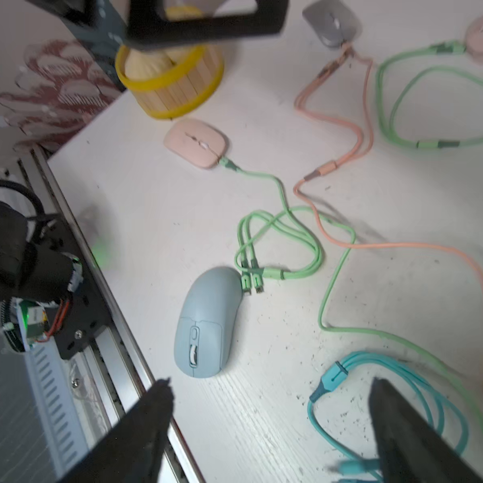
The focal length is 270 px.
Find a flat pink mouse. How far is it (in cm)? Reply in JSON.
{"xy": [197, 143], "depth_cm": 38.8}
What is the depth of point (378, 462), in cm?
22.7
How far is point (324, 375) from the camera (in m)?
0.26
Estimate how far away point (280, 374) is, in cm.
27.1
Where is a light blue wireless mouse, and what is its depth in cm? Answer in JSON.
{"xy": [207, 324], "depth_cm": 27.2}
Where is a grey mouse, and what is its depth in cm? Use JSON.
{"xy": [331, 20], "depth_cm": 40.8}
